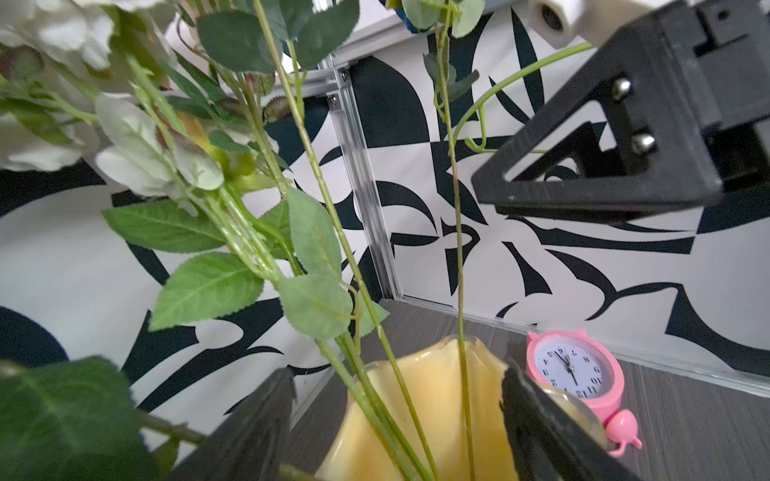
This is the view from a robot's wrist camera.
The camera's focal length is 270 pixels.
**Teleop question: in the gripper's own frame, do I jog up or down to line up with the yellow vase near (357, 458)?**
down

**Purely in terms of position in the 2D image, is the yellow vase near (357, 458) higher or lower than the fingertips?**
lower

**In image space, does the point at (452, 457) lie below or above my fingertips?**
below

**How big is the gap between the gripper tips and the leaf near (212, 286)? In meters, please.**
0.094

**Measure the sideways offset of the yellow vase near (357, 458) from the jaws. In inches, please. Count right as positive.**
-0.8

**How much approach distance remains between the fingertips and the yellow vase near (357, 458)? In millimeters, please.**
19

